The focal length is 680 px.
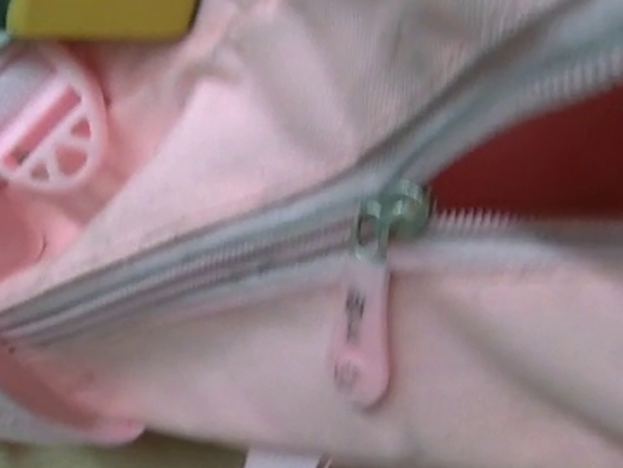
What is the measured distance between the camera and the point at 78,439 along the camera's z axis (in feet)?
0.611

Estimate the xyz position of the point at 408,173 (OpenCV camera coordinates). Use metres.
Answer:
(0.016, -0.010, 0.116)

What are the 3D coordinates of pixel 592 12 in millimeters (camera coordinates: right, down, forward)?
(33, -26, 82)

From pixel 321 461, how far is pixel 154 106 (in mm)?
91

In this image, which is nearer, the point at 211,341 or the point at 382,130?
the point at 382,130

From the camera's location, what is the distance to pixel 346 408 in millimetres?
140

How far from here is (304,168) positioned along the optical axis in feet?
0.426

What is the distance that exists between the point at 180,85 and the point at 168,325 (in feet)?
0.178

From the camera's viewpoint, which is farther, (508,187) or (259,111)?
(259,111)

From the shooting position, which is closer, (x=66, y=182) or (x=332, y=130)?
(x=332, y=130)

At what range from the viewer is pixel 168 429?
0.181 meters

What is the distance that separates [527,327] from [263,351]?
0.058m

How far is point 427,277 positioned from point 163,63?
0.080 meters

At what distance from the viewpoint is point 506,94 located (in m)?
0.096

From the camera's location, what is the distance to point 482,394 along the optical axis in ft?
0.414

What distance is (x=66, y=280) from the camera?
0.503 ft

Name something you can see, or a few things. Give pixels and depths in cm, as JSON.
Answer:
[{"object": "bag", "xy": [582, 377], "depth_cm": 11.4}]

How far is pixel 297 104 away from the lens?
0.131m
